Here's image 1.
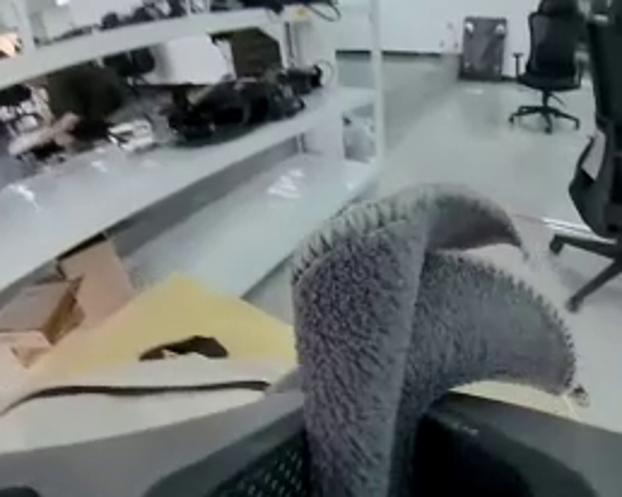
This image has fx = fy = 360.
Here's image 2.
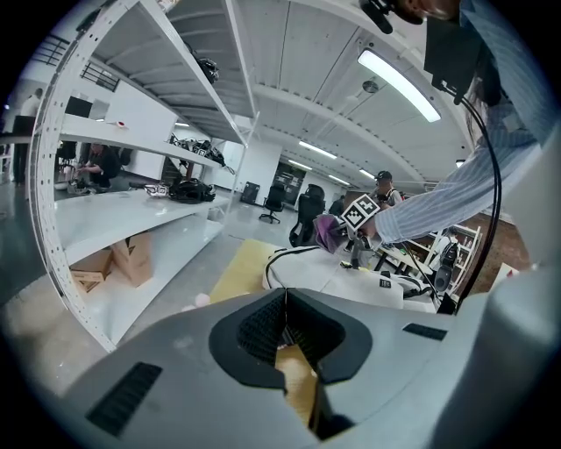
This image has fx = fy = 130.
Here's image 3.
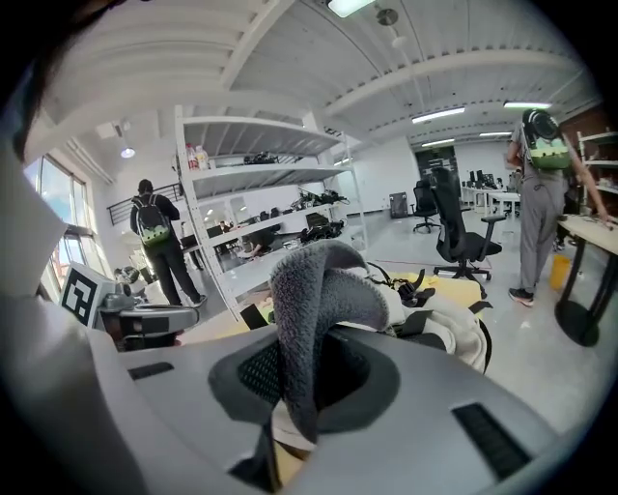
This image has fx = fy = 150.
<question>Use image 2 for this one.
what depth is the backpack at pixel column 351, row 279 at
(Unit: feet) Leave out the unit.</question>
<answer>1</answer>
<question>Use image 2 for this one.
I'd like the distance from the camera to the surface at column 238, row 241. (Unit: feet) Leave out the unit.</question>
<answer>7</answer>
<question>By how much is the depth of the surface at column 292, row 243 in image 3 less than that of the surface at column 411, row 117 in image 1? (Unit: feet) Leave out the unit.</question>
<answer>5</answer>
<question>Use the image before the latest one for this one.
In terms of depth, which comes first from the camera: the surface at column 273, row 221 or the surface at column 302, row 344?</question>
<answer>surface at column 302, row 344</answer>
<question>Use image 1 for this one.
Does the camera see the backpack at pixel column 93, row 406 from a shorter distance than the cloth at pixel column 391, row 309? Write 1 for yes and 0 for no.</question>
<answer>0</answer>
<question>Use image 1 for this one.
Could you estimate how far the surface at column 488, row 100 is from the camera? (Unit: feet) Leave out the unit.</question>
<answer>11</answer>
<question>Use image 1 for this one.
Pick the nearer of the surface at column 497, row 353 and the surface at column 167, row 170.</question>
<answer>surface at column 497, row 353</answer>
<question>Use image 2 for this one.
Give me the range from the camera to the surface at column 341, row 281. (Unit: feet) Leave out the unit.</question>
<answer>1</answer>
